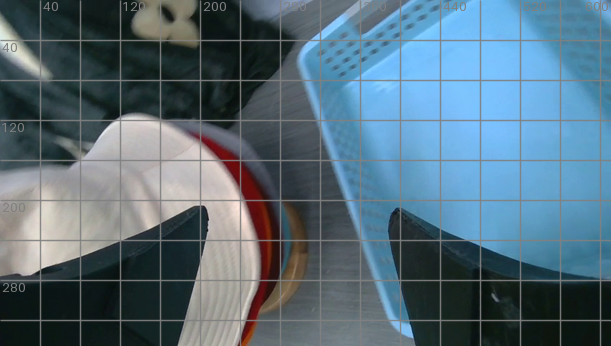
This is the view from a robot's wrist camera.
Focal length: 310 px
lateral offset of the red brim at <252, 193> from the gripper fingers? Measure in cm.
4.2 cm to the left
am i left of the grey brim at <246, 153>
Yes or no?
no
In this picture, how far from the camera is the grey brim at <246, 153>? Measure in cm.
approximately 32.3 cm
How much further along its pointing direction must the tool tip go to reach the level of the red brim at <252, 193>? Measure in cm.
approximately 9.2 cm
